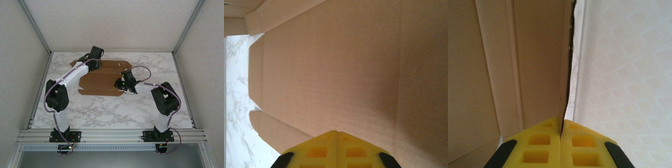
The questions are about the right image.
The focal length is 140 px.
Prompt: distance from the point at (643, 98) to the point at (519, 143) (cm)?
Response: Around 35.0 cm.

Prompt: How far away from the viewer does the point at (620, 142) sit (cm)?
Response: Around 42.6 cm.

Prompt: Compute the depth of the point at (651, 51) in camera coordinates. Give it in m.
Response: Around 0.287 m.

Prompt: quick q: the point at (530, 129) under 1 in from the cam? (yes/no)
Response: No.

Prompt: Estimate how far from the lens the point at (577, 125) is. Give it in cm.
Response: Around 8.0 cm.

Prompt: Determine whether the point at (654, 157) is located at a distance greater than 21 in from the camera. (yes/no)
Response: No.

